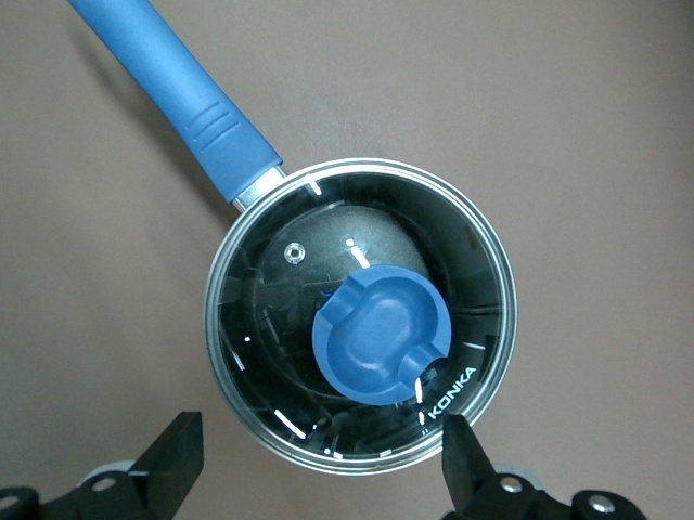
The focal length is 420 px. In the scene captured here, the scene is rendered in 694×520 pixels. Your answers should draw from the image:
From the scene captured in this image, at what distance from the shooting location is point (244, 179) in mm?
224

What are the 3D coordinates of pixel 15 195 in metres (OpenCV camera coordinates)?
(-0.225, -0.047, 0.281)

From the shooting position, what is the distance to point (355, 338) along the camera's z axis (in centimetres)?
18.3

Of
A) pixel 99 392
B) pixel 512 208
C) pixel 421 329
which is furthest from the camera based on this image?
pixel 512 208

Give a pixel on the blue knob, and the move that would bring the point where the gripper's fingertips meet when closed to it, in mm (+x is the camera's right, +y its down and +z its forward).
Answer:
(380,335), offset (23, -31, 20)

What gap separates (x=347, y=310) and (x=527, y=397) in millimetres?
220

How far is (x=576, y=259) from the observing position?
0.331 m

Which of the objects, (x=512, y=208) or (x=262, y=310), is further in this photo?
(x=512, y=208)

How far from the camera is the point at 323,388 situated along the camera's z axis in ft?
0.990

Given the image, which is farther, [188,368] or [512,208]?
[512,208]

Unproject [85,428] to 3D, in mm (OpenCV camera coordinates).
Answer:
(-184, 113, 288)

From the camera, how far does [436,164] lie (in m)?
0.315

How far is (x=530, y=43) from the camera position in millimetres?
323

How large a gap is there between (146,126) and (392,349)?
0.765 ft

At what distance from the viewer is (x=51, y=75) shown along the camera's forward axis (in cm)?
28.2

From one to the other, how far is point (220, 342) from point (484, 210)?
215mm

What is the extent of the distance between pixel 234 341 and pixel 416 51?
0.805 feet

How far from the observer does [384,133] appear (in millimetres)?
310
